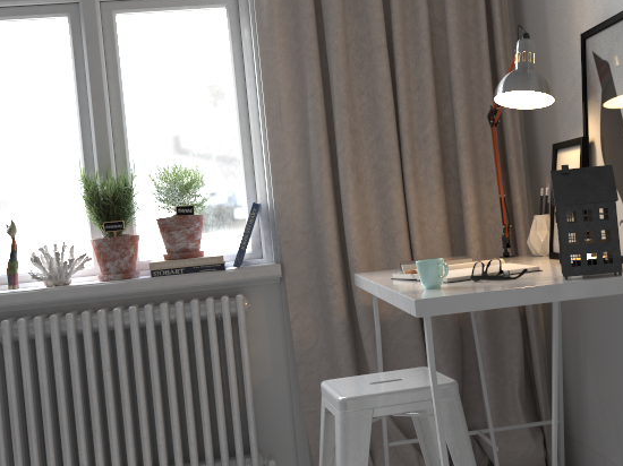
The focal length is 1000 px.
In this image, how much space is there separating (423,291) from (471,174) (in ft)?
3.64

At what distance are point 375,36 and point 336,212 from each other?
587 millimetres

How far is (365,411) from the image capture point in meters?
2.40

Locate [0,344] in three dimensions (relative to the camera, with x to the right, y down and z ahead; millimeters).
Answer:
(-967, 348, 3277)

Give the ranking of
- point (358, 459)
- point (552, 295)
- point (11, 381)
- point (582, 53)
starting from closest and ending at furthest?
point (552, 295), point (358, 459), point (582, 53), point (11, 381)

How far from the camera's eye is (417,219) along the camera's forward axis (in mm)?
3260

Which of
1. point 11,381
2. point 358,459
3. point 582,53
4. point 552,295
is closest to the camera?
point 552,295

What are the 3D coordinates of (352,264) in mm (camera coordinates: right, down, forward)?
(133, 100, 3223)

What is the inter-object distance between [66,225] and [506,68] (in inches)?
61.5

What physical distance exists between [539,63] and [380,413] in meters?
1.40

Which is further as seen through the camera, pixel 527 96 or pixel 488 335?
pixel 488 335

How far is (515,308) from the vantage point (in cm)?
327

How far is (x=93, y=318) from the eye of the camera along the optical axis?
3261mm

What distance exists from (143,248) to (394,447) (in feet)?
3.53

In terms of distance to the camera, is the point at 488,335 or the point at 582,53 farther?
the point at 488,335

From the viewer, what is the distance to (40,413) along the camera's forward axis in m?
3.30

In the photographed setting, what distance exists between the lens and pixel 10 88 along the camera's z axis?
11.3 ft

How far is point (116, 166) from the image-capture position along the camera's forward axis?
11.3 feet

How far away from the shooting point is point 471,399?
332cm

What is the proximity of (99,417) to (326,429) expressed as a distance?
0.88 meters

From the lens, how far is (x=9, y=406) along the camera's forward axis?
3.20m

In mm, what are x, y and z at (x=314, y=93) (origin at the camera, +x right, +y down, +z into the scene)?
(10, -452, 3252)

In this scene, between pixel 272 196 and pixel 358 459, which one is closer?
pixel 358 459
